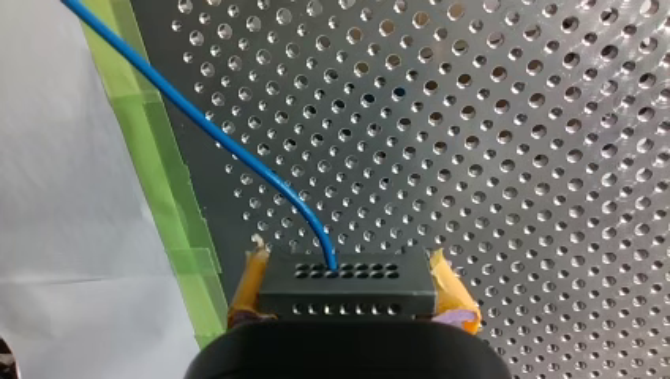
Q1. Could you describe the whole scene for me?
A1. A shiny metal sheet full of round holes fills most of the view, with a pale white surface to its left and green tape running along the border. At the bottom is a dark gripper-like device with a grey block that has small holes and orange-yellow tape on its sides. A blue cable curves from the upper left down to that block.

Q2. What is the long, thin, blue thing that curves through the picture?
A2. It looks like a blue cable or wire.

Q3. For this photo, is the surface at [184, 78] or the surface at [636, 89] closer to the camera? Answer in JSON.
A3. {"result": "surface at [636, 89]"}

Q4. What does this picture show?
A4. It shows a blue cable reaching a small grey block with holes, above a perforated metal surface edged with green tape.

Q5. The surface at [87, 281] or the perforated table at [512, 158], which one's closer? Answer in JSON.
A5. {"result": "perforated table at [512, 158]"}

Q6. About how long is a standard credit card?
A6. A standard credit card is about 8.6 centimetres long.

